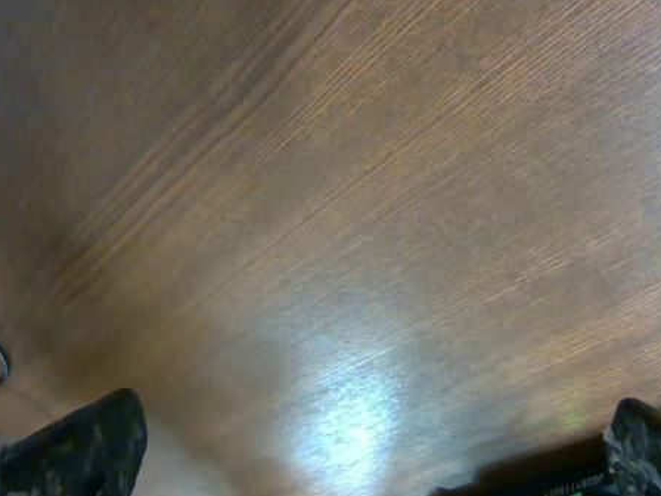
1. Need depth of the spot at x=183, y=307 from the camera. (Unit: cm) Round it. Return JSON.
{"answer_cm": 40}
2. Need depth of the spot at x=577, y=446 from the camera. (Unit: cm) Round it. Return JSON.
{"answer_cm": 31}
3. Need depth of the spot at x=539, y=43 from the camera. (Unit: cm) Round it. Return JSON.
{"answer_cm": 22}
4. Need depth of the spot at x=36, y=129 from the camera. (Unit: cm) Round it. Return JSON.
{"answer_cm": 37}
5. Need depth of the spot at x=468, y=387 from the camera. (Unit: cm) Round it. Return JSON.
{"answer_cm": 33}
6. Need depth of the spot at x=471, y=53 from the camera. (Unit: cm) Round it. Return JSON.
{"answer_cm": 24}
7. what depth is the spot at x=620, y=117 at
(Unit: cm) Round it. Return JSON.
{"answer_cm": 22}
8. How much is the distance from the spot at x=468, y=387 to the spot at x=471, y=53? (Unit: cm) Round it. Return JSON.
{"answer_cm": 22}
